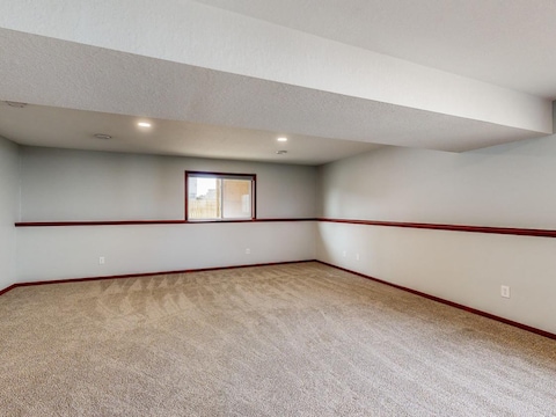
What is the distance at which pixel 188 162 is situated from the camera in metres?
5.28

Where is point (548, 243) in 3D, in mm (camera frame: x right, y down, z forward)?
(2475, 325, 2733)

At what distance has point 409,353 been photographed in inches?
91.9

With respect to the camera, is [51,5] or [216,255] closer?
[51,5]

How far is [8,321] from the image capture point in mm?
2839

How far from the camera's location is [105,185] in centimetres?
475

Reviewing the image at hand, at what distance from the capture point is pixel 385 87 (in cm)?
197

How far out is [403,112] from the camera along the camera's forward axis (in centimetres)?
219

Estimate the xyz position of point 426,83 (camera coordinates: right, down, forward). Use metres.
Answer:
(1.08, -0.91, 2.14)

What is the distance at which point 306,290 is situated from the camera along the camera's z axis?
4.09m

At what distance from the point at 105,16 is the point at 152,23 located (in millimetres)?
194

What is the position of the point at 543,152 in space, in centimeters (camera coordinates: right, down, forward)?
(252, -53, 283)

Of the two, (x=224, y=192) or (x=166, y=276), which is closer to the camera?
(x=166, y=276)

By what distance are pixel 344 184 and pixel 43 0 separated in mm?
4974

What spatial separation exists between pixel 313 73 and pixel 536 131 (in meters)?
2.32

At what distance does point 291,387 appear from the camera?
1.87m

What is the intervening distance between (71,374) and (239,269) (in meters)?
3.54

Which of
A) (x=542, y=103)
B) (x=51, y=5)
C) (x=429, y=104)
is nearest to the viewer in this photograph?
(x=51, y=5)

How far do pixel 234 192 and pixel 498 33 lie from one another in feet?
15.6

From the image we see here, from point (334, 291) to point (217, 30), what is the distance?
3466mm

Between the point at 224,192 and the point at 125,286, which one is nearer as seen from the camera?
the point at 125,286

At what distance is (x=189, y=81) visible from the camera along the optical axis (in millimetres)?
1623

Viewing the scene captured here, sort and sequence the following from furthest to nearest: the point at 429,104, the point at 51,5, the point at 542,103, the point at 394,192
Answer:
the point at 394,192 > the point at 542,103 > the point at 429,104 > the point at 51,5
